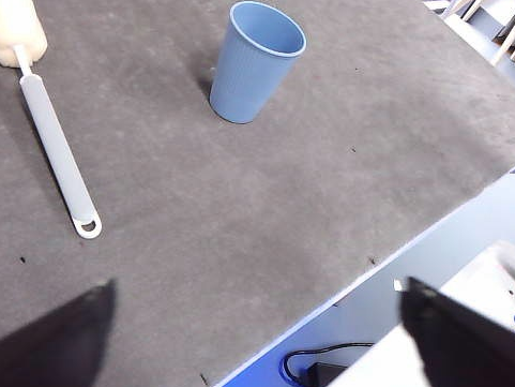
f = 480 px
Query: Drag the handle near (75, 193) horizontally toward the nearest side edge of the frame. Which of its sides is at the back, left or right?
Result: Right
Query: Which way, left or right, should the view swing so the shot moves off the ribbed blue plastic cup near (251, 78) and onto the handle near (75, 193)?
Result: Left
